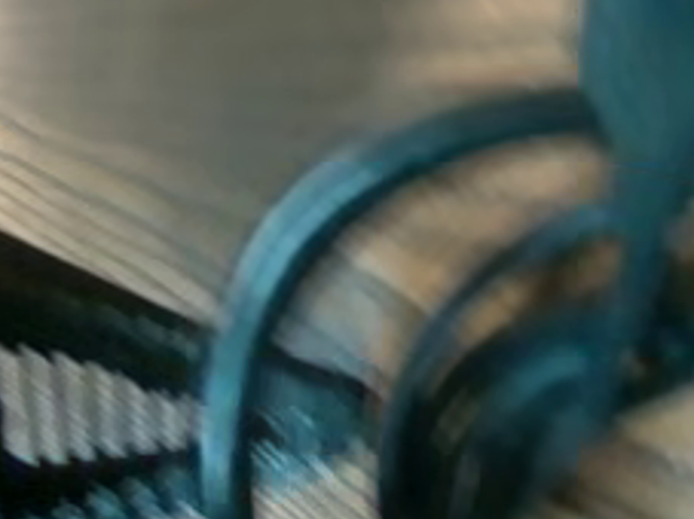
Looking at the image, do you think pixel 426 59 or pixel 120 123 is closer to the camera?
pixel 426 59

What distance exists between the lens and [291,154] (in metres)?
0.161

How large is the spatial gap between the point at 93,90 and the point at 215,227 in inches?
1.99

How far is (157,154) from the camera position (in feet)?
0.644

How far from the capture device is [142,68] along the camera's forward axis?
0.637ft

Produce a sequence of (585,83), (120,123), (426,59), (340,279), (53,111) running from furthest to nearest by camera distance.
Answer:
(53,111) > (120,123) > (340,279) > (426,59) > (585,83)

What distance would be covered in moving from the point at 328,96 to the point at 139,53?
0.059 m

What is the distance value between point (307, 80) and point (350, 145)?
13mm

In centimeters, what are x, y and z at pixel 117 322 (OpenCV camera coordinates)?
(-3.3, 0.9, 14.5)

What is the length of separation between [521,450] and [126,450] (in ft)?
0.210

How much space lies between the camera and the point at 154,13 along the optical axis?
0.185 m

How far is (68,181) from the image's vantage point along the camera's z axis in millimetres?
236

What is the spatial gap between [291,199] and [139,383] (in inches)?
1.49

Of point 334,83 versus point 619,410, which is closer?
point 619,410

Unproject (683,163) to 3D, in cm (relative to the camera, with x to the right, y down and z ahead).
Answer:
(3.3, -0.9, 9.7)

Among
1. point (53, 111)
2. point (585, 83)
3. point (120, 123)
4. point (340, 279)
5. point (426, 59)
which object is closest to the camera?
point (585, 83)

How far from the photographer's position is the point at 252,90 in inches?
6.53

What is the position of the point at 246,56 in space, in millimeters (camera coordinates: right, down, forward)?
(-16, -33, 165)

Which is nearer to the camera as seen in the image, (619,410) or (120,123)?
(619,410)

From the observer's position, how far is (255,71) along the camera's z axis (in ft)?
0.537

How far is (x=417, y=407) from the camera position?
0.469 feet

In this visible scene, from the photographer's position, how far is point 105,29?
0.661 feet

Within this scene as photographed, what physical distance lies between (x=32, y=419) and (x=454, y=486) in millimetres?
65
